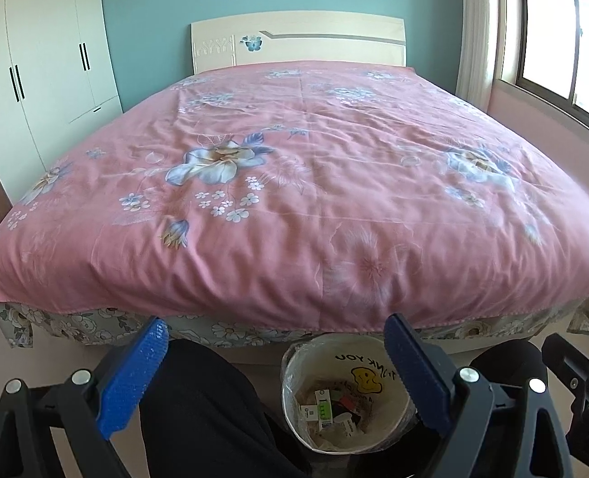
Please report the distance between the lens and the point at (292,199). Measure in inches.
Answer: The depth is 16.5 in.
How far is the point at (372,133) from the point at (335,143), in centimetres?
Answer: About 13.2 cm, straight-line.
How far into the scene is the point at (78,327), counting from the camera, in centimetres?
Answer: Approximately 44.6 cm.
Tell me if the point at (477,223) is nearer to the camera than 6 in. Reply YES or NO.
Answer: NO.
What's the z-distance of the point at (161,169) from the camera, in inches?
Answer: 21.5 in.
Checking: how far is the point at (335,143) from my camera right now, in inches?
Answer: Approximately 23.9 in.
